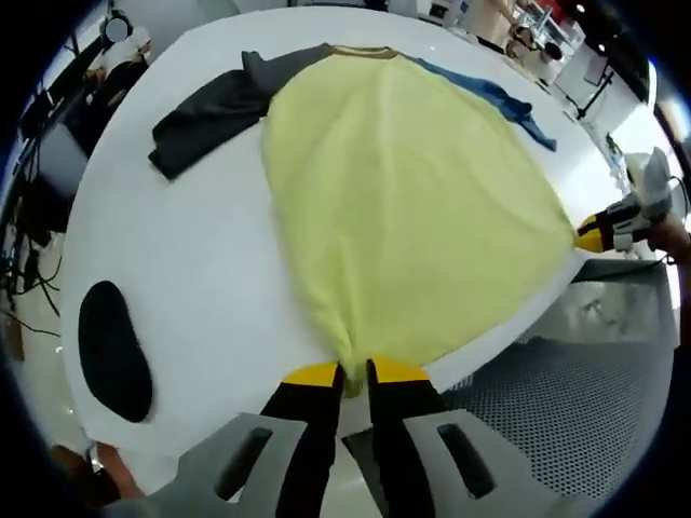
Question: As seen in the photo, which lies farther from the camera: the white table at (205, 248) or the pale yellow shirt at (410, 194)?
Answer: the pale yellow shirt

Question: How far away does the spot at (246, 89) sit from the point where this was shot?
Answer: about 18.1 cm

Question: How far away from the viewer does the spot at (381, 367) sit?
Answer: about 10.1 cm

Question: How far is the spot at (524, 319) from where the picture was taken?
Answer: about 15.2 cm

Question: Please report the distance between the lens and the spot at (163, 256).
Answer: about 12.2 cm

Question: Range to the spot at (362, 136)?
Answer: about 17.9 cm

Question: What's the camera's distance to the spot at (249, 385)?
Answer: about 10.9 cm

